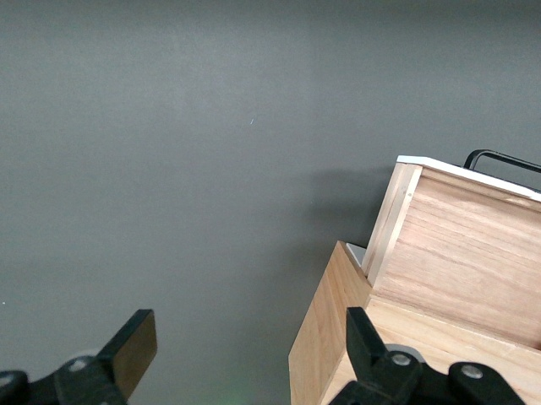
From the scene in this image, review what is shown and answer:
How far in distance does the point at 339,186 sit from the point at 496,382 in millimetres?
483

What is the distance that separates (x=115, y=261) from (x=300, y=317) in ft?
1.185

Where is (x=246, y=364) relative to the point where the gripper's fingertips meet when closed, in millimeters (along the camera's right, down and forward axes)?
(-43, 253, 486)

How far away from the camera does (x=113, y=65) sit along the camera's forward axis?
1.711ft

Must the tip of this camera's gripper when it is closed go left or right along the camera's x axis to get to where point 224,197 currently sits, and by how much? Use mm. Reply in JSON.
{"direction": "left", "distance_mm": 74}

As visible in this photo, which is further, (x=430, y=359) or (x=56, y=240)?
(x=56, y=240)

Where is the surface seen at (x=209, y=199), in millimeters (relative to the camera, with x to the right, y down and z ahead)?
(-111, -11, 572)

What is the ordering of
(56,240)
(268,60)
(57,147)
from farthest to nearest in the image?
(56,240), (57,147), (268,60)

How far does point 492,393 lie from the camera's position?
0.288ft

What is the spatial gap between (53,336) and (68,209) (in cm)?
26.6

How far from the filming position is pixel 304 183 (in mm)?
565

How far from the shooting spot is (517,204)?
443 mm

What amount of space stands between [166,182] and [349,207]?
32.0 centimetres

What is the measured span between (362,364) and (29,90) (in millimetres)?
645

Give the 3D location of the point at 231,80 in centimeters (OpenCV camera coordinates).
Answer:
(-6.7, -20.2, 52.6)

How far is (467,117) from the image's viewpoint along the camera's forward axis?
0.537 metres

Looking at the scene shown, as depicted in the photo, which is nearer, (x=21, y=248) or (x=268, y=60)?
(x=268, y=60)

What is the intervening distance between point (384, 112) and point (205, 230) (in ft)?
1.197

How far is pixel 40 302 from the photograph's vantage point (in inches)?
24.49

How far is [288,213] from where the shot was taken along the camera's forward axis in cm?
57.7

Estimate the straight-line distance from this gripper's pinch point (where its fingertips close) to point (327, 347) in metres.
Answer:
0.333

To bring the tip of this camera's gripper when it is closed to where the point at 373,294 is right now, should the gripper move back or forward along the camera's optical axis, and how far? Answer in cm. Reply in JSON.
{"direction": "forward", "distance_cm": 22.6}

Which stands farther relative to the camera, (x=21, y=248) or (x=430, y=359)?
(x=21, y=248)

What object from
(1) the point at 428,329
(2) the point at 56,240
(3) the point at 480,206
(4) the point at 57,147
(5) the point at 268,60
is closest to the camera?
(1) the point at 428,329

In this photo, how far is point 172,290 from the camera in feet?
2.013

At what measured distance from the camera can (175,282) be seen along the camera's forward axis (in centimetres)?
60.9

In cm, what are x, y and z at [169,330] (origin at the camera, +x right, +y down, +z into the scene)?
(-20.2, 24.2, 63.4)
